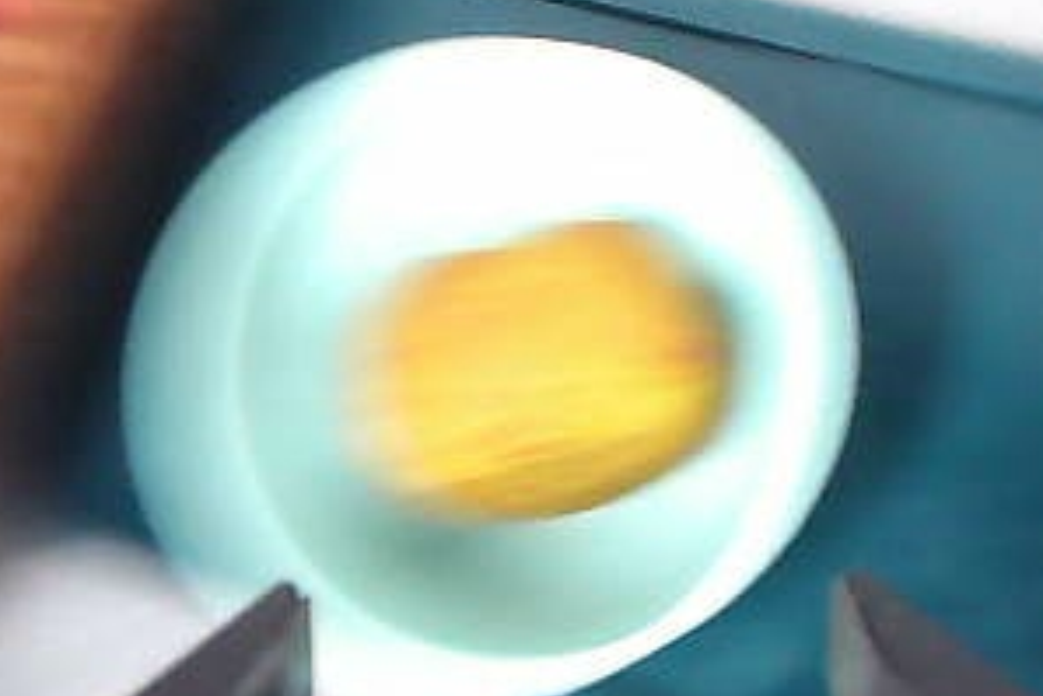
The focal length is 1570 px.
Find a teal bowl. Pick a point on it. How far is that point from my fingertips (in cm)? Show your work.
Where the fingertips would meet: at (575, 632), depth ≈ 12.3 cm
Teal bowl: at (446, 145), depth ≈ 31.6 cm
Forward = object depth − fingertip depth = 31.6 − 12.3 = 19.3 cm
Right of the fingertips ≈ -2.4 cm
Down from the fingertips ≈ -5.2 cm
Distance = √(forward² + right² + down²) = √(19.3² + (-2.4)² + (-5.2)²) = 20.1 cm
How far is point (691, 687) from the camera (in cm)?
31.2
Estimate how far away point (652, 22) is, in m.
0.36
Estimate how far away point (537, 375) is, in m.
0.29
